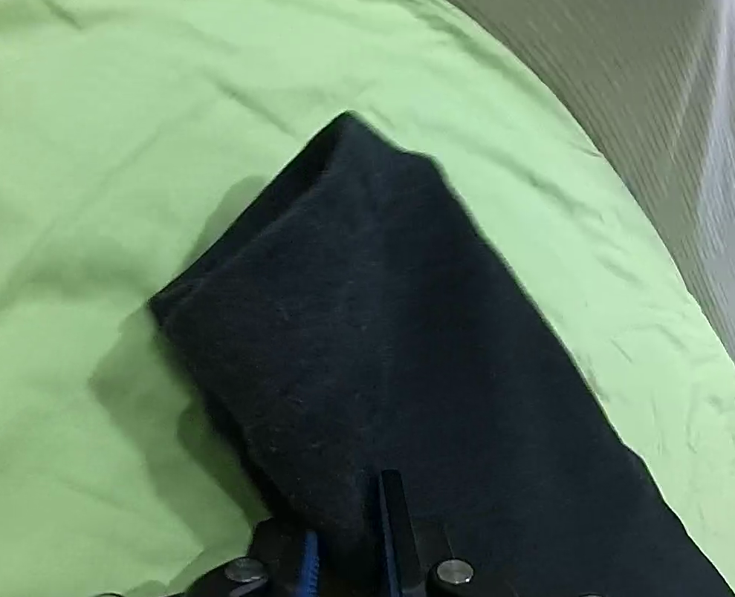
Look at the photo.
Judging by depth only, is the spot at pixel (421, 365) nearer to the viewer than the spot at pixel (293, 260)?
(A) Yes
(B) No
B
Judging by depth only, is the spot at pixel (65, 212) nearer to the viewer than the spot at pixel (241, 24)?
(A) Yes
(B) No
A
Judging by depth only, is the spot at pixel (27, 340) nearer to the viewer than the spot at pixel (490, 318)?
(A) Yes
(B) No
A
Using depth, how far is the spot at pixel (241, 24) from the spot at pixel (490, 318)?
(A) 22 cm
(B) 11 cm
A
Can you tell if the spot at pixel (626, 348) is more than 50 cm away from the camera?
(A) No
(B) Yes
A
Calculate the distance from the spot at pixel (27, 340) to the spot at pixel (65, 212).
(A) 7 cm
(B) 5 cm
B
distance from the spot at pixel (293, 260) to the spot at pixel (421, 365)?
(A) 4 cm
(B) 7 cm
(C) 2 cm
B
